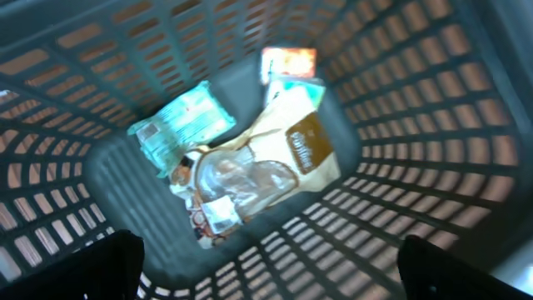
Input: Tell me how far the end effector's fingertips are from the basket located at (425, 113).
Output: 26.8 cm
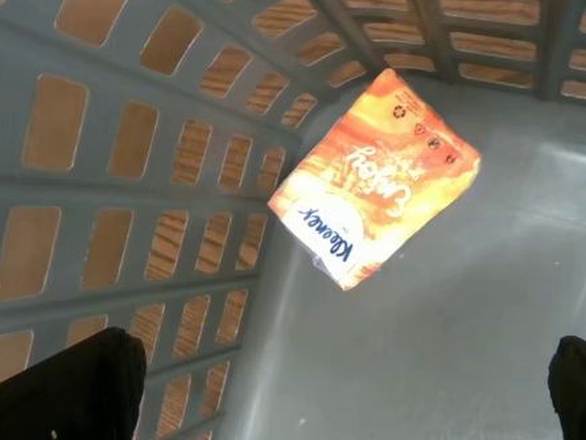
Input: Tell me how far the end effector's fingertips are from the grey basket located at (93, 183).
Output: 8.5 cm
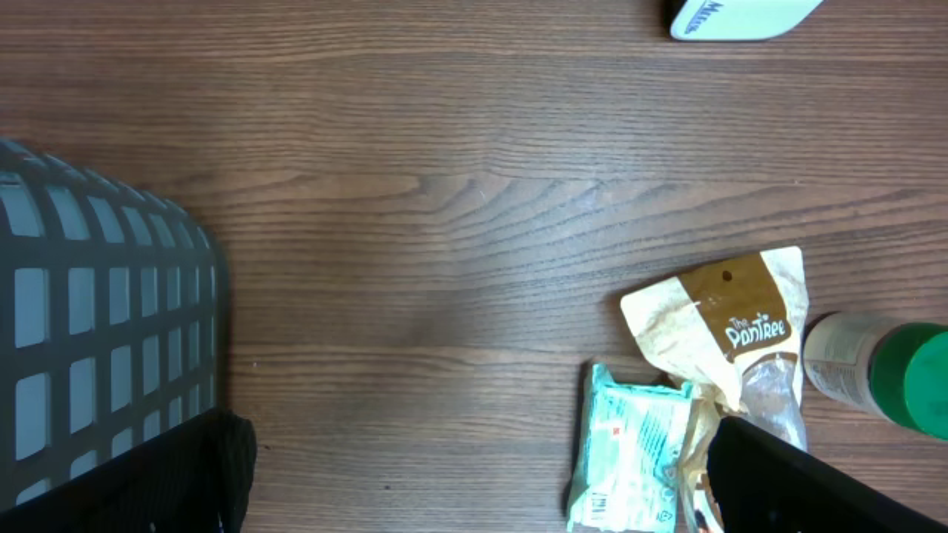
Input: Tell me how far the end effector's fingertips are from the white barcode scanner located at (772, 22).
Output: 36.0 cm
